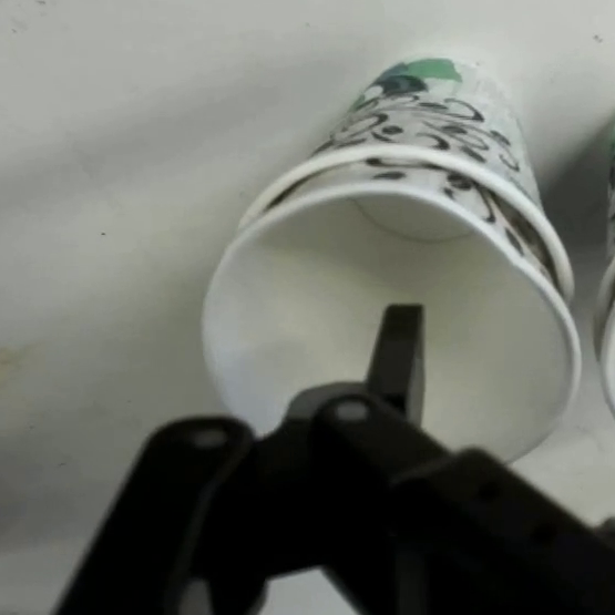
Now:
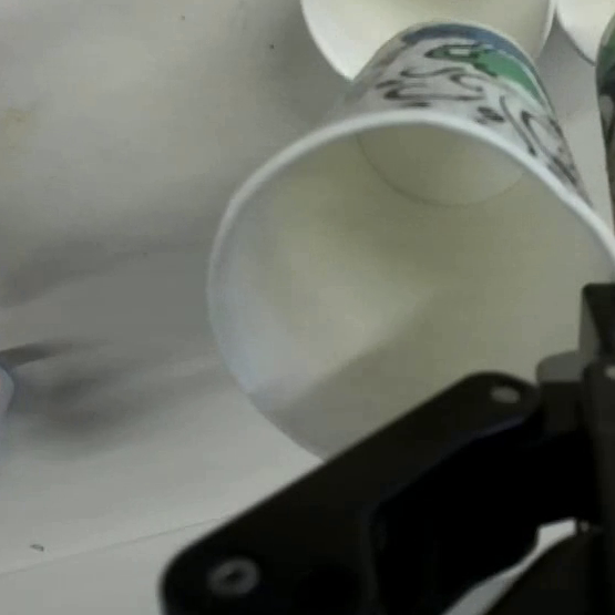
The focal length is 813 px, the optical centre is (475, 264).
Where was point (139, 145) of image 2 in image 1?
[143, 403]
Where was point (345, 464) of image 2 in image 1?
on the gripper
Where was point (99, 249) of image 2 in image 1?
[72, 511]
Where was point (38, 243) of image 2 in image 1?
[0, 497]
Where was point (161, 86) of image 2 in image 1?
[182, 343]
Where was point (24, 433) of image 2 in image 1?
out of view
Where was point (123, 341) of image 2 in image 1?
out of view
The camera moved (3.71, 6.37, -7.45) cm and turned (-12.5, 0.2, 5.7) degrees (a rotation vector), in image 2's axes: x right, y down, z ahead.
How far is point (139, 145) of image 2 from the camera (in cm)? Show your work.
In image 1: (143, 403)
Lens distortion: small
With the camera's turn undone = (143, 403) rotated by (12.5, -0.2, -5.7) degrees = (152, 256)
Shift in y = 256 − 145 = 111 px
Pixels from centre = 256 − 264 = -8 px
Depth = (focal length × move down − pixels from centre × move ahead) ÷ shift = (813 × 6.37 − (-8) × (-7.45)) ÷ 111 = (5178.81 − 59.6) ÷ 111 = 5119.21 ÷ 111 = 46.1 cm
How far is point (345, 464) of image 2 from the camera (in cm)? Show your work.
In image 1: it moves with the camera, so can't triangulate
Depth ≈ 10.4 cm
